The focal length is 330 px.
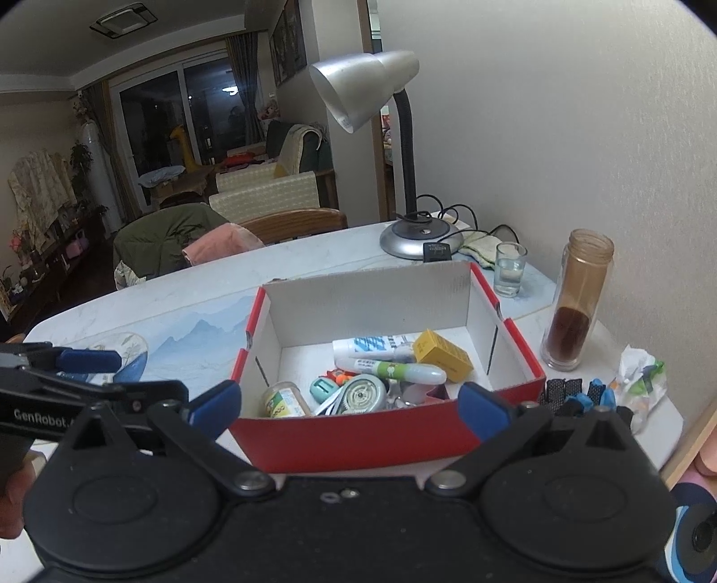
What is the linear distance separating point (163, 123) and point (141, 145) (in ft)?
1.571

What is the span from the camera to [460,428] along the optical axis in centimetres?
27.3

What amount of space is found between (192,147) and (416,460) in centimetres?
520.1

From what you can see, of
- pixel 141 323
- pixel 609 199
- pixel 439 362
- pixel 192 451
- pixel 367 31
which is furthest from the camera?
pixel 367 31

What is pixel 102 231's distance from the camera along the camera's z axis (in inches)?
139.49

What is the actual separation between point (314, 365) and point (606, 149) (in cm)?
58.3

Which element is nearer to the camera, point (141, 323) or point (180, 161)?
point (141, 323)

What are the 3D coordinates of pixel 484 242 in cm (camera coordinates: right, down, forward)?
(28.0, -13.4, 65.7)

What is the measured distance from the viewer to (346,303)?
0.444 m

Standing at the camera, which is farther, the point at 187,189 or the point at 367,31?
the point at 187,189

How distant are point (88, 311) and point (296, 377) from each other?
0.641 metres

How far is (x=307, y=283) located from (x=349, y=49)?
207.8 centimetres

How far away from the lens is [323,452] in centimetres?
28.8

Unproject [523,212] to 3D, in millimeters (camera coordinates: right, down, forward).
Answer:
(379, -207, 645)

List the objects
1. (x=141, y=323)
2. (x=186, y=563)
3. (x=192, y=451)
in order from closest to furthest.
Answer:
(x=186, y=563), (x=192, y=451), (x=141, y=323)

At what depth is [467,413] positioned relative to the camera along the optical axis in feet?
0.368

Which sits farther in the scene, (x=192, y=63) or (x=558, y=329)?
(x=192, y=63)

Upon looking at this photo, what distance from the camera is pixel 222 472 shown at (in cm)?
5.7

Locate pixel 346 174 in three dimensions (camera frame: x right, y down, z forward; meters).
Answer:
(-0.034, -0.910, 2.191)

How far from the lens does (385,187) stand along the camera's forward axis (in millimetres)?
2367

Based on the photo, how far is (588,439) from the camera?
0.065 metres

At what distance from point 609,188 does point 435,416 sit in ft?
1.593

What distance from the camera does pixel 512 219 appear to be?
689mm
